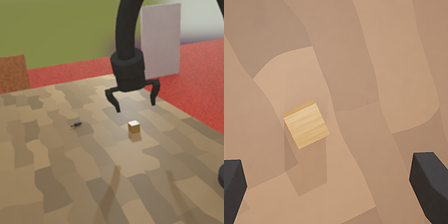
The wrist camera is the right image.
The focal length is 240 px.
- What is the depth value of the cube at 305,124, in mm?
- Its depth is about 157 mm.
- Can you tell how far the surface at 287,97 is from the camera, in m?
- I'd say 0.176 m.
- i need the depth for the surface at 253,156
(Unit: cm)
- Close to 17.8 cm.
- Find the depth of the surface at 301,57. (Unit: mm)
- 173 mm, roughly.
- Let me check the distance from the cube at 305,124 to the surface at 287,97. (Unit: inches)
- ~1.2 in
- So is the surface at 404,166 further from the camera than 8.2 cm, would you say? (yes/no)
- Yes
